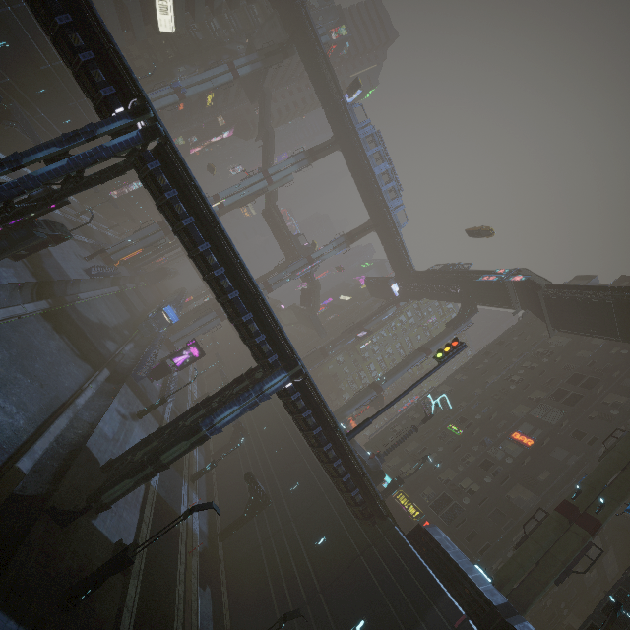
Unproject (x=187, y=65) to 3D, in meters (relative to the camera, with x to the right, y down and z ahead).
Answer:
(-22.61, -44.26, 55.88)

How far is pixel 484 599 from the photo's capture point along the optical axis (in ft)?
52.0

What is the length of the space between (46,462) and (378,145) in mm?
55136

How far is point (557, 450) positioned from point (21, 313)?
4615 cm

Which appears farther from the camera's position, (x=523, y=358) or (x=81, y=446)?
(x=523, y=358)

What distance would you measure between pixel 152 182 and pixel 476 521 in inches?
1444

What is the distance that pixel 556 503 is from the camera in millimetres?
28469

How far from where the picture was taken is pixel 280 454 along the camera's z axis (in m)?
32.9

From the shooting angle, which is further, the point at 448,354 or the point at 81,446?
the point at 448,354

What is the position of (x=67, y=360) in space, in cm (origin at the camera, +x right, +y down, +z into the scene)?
(-1808, 334, 2300)

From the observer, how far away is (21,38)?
22.1 m

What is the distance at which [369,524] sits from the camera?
21.3m

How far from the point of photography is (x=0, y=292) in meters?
19.5

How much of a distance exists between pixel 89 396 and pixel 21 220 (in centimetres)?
1150

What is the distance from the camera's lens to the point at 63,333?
24.8 metres

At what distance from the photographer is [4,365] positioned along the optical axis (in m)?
16.9

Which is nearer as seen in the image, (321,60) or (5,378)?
(5,378)

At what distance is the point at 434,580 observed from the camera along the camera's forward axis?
1695 cm

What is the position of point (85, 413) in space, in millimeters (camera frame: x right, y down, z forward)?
(-15050, 6478, 20625)

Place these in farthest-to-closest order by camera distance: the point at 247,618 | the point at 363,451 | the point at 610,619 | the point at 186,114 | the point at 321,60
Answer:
1. the point at 186,114
2. the point at 321,60
3. the point at 363,451
4. the point at 247,618
5. the point at 610,619

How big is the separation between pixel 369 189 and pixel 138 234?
36.9 meters

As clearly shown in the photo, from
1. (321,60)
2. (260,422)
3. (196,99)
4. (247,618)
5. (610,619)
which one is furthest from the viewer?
(196,99)

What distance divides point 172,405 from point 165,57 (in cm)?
5883
